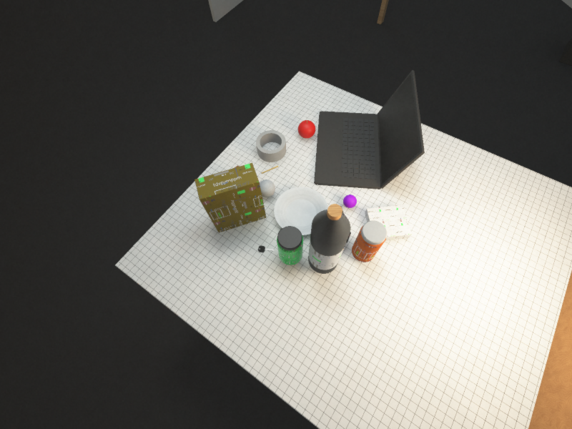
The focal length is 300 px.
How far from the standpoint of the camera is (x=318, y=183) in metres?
0.99

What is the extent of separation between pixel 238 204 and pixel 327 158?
0.38m

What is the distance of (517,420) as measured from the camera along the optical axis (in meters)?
0.70

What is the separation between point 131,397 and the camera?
1428 millimetres

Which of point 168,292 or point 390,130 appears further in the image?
point 390,130

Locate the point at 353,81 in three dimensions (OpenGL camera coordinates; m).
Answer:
(0.527, 1.034, -2.346)

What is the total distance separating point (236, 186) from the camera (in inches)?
30.02

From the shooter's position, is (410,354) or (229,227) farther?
(229,227)

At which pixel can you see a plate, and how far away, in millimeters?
(299, 208), 962 millimeters

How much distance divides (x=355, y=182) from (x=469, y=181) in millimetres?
375

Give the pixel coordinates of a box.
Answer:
[232, 197]

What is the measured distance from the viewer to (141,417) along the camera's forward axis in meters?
1.39

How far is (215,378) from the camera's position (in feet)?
4.76

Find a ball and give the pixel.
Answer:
[349,201]

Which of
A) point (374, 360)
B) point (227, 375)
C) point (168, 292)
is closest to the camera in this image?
point (374, 360)

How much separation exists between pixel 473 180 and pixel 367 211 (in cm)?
39.1

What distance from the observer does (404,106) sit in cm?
94.6

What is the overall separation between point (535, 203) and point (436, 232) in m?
0.34

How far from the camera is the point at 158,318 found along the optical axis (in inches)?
62.49

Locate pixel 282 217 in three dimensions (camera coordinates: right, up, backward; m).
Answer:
(-0.012, -0.010, -0.940)
